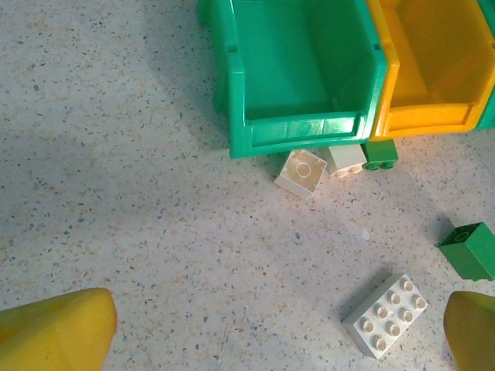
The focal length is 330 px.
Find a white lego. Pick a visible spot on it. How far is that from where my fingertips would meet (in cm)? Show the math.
Where the fingertips would meet: pixel (278, 308), depth ≈ 9.3 cm
White lego: pixel (381, 319), depth ≈ 25.2 cm
Forward = object depth - fingertip depth = 25.2 - 9.3 = 15.9 cm
Right of the fingertips ≈ 8.0 cm
Down from the fingertips ≈ 6.7 cm
Total distance = √(forward² + right² + down²) = √(15.9² + 8.0² + 6.7²) = 19.0 cm
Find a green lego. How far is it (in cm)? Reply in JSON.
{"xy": [473, 248], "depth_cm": 28.2}
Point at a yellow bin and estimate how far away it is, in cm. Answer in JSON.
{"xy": [444, 57], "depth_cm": 33.0}
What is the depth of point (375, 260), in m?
0.29
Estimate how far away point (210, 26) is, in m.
0.30
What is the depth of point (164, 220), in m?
0.25
